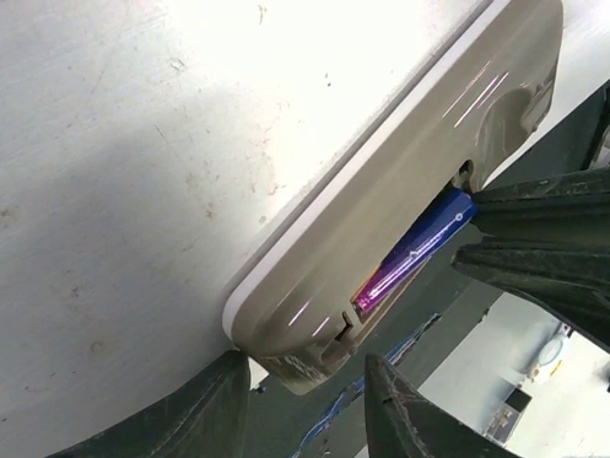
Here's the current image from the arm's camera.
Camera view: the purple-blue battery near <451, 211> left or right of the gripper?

To grasp the purple-blue battery near <451, 211>, the jaws have to slide right.

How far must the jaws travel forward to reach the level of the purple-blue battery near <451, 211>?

The approach depth from the fingertips to the purple-blue battery near <451, 211> is about 1.2 in.

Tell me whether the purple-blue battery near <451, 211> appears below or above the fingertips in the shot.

The purple-blue battery near <451, 211> appears above the fingertips in the shot.

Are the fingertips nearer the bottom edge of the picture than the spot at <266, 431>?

No.

